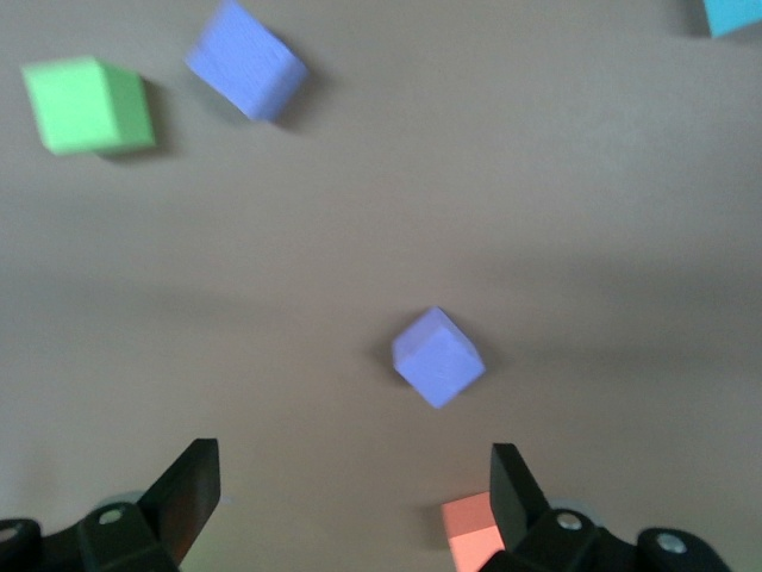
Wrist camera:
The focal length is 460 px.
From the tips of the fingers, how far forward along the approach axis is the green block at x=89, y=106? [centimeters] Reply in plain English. Along the gripper's pointing direction, the green block at x=89, y=106 lies ahead of the fingertips by 20.6 cm.
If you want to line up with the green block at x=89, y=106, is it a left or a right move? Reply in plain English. Horizontally, the green block at x=89, y=106 is offset from the gripper to the left.
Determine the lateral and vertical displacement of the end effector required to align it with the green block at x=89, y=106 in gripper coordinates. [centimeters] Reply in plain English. The in-plane displacement from the gripper axis to the green block at x=89, y=106 amounts to 21.8 cm left and 18.7 cm up.
